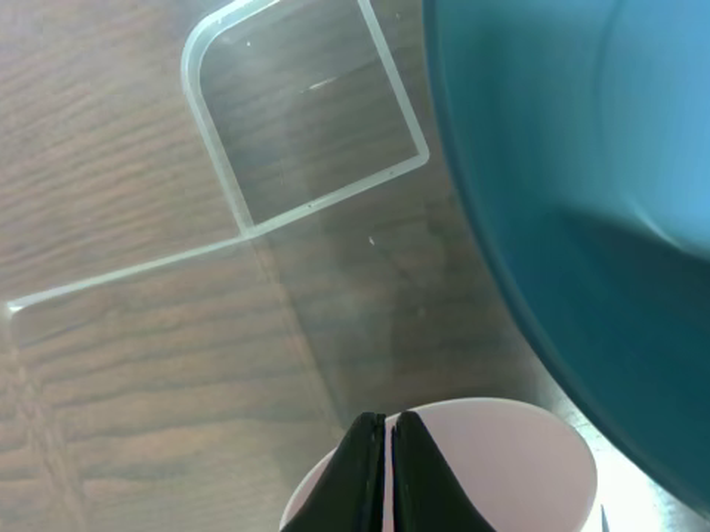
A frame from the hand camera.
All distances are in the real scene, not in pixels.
### how far point [6, 209] from point [408, 213]
Reply in plain English.
Estimated: 16.6 cm.

### please estimate depth for point [6, 209]
Reply in plain English.
About 20.2 cm from the camera.

### If I drew a straight line from point [626, 40] to point [440, 382], how long would it be? Reply in plain English.
Close to 11.6 cm.

### please estimate depth for point [642, 86]
Reply in plain English.
11.8 cm.

